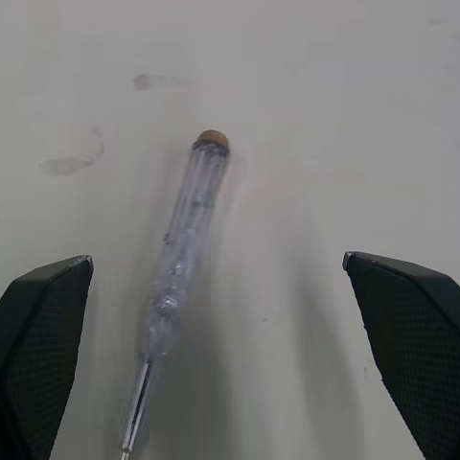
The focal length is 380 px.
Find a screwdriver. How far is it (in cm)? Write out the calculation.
Position in the image: (187, 232)
Edges: (152, 290), (186, 300)
Apparent span = sqrt((186 - 152)^2 + (300 - 290)^2) = 35 px
Physical span: about 1.2 cm
Distance = focal length * physical span / apparent span = 380 * 1.2 / 35 = 13.0 cm
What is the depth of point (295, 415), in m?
0.109
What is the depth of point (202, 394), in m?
0.110
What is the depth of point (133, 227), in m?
0.133
